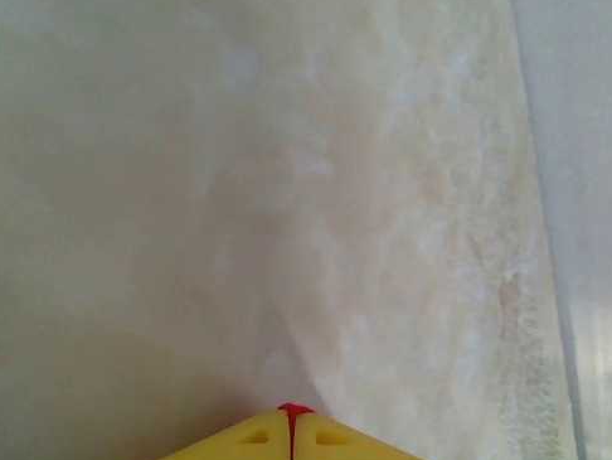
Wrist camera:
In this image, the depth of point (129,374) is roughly 3 inches.
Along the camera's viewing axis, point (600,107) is 10 inches out.
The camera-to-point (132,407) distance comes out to 3 inches.
